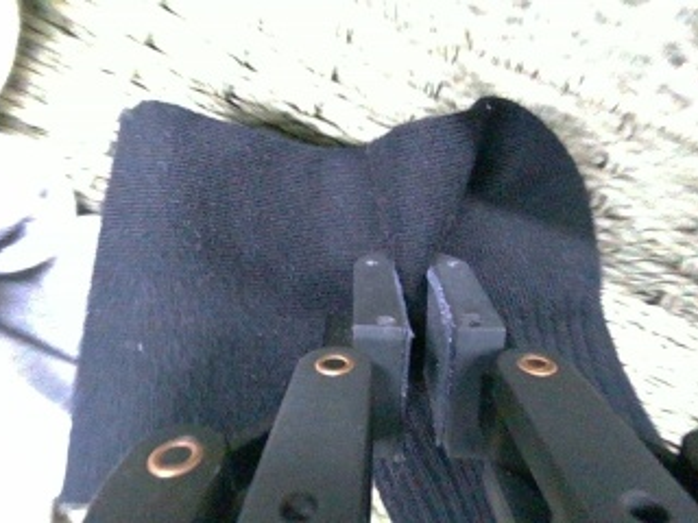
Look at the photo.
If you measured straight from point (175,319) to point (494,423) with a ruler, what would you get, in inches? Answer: 2.3 in
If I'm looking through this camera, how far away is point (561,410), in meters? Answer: 0.061 m
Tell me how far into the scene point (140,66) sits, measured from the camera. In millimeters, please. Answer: 131 mm
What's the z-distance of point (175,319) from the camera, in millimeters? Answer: 88 mm
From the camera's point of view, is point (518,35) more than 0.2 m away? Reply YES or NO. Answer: NO
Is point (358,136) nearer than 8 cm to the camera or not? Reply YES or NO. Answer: NO
